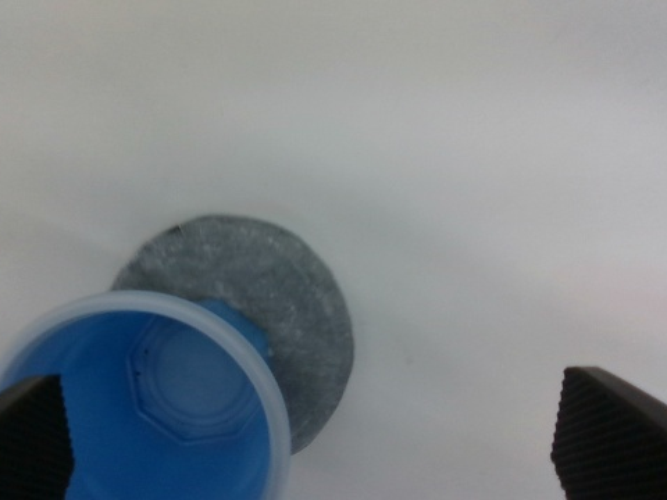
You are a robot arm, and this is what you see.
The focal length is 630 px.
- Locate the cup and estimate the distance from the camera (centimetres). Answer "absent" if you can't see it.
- <152, 389>, 21.8 cm
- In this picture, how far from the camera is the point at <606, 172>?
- The point at <606, 172> sits about 21.6 cm away.
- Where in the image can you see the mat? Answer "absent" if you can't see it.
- <277, 284>
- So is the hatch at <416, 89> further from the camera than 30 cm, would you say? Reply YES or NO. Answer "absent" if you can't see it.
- absent
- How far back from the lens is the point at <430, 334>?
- It's 21.9 cm away.
